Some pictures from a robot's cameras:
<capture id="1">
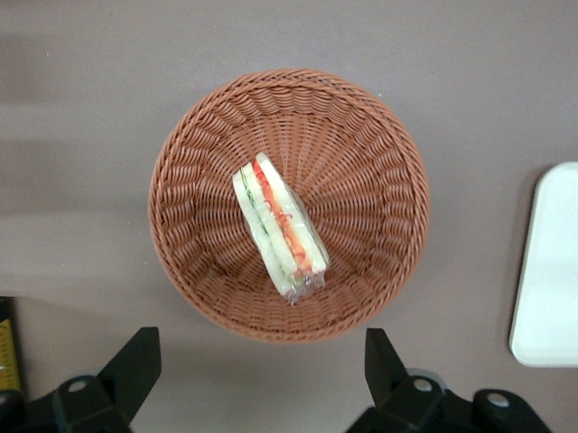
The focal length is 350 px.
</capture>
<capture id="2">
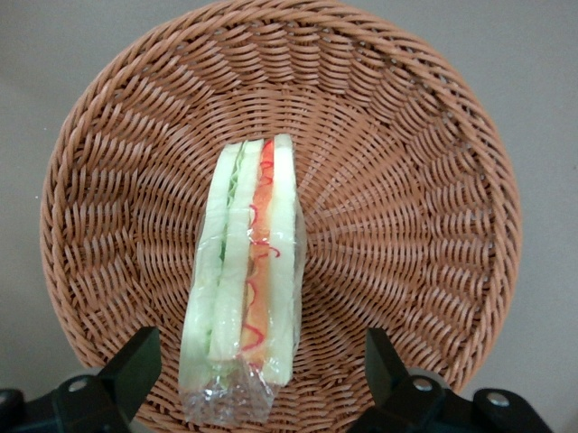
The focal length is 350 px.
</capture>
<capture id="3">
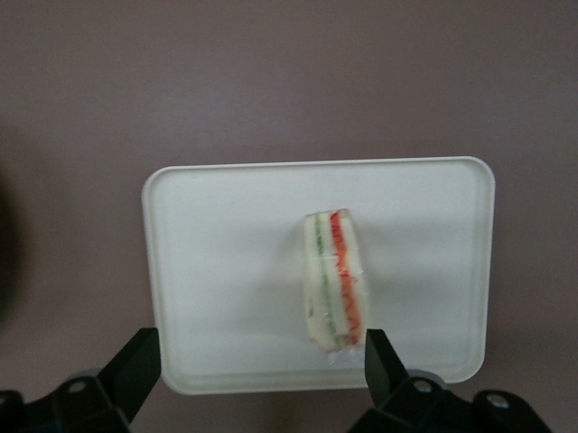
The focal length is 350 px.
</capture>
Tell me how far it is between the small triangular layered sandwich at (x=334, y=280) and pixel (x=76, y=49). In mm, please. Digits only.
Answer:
354
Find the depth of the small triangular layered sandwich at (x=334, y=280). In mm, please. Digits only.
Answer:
351
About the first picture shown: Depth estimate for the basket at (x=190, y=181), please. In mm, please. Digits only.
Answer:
387
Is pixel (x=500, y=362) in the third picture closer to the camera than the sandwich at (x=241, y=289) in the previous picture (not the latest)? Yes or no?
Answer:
no
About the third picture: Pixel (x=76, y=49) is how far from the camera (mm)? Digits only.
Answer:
358
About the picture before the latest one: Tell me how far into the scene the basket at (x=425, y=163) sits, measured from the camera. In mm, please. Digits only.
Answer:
236
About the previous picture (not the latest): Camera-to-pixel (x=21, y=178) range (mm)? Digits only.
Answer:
268
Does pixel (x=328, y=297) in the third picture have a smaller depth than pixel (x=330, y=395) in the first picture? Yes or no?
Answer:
yes
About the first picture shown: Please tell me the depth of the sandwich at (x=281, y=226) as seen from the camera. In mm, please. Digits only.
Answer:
324
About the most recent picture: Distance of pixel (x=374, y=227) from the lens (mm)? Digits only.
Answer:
389
